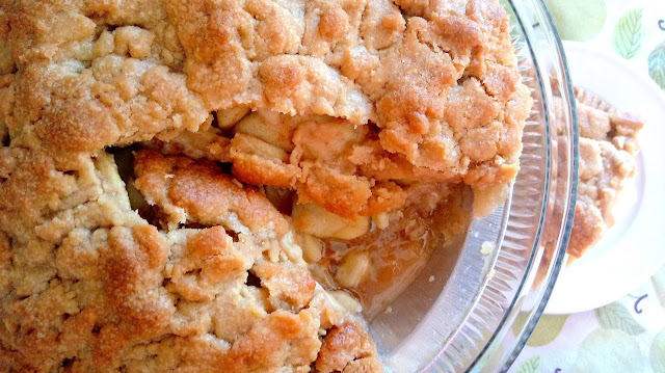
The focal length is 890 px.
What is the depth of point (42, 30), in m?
0.326
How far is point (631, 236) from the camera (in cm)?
47.6
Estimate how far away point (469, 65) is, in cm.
34.5
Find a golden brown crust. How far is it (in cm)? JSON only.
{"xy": [601, 165], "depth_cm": 46.3}
